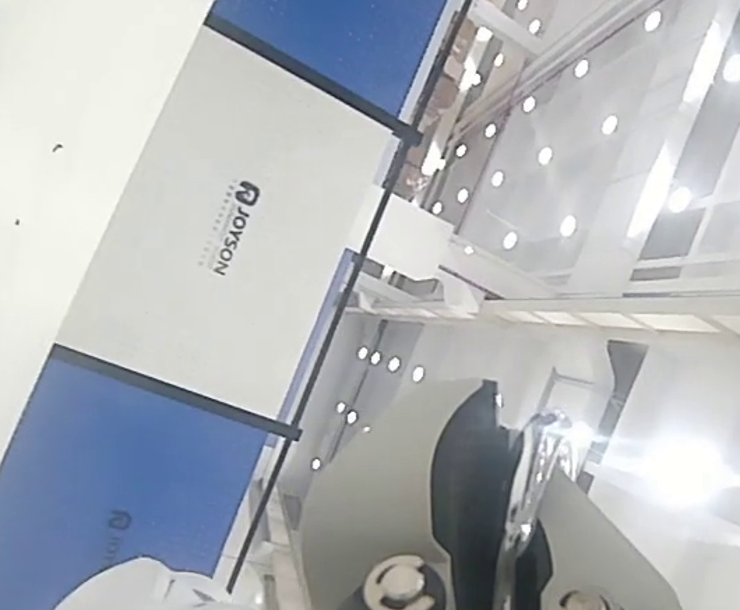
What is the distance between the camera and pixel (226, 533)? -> 3.041 m.
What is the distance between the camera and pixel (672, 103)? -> 6.559 m.
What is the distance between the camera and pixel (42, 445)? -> 2.959 m.
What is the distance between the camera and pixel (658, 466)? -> 6.168 m.
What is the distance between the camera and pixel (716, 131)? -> 6.405 m.
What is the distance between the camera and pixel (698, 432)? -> 5.901 m.
